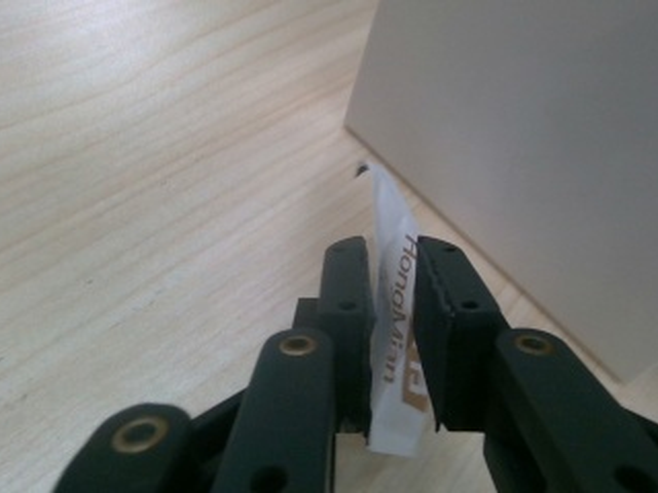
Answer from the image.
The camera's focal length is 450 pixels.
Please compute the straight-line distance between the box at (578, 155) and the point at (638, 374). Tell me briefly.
Just about 72 millimetres.
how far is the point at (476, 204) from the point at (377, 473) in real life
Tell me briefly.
roughly 83 millimetres
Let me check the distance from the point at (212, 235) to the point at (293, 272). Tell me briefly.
Close to 27 millimetres.
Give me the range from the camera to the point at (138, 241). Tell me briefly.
131 millimetres.
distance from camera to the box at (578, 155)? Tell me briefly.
The camera is 104 millimetres from the box at (578, 155).
